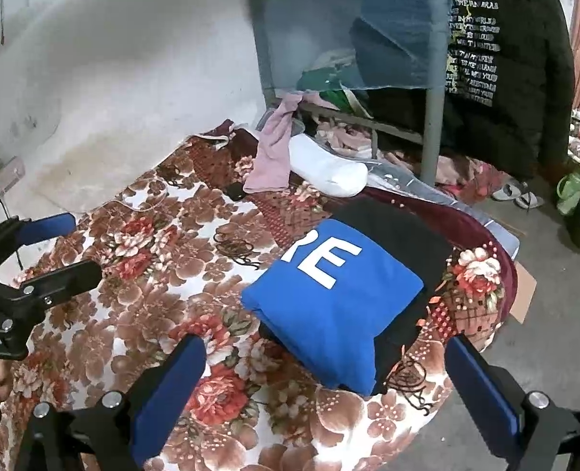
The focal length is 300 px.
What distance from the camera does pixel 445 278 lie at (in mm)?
557

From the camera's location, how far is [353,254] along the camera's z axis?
0.525 m

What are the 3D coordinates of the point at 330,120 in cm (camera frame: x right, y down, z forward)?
(14.3, -44.0, 105.4)

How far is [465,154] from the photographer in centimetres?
74.9

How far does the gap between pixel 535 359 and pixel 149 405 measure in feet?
4.656

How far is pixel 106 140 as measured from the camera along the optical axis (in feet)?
3.229

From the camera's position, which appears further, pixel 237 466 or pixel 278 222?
pixel 278 222

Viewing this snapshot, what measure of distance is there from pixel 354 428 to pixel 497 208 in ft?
5.833

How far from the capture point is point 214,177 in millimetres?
1119

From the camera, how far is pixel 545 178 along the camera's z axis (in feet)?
5.447

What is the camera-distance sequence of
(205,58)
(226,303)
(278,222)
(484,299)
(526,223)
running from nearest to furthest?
(484,299)
(226,303)
(278,222)
(205,58)
(526,223)

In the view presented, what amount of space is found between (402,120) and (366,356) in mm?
698

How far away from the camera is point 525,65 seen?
41.3 centimetres

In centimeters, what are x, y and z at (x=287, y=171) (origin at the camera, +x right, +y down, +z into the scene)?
(-1.2, -22.9, 103.5)

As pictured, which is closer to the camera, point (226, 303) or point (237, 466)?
point (237, 466)

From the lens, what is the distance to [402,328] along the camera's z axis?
42.3cm

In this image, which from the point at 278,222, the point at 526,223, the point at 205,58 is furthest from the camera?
the point at 526,223

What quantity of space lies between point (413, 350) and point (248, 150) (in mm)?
954

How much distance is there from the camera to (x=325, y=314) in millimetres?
461

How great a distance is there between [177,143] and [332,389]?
1132 mm

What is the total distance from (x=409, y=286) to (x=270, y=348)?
312 mm

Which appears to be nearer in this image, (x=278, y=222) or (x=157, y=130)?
(x=278, y=222)

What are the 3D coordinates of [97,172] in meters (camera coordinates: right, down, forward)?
(-0.806, -0.271, 1.014)
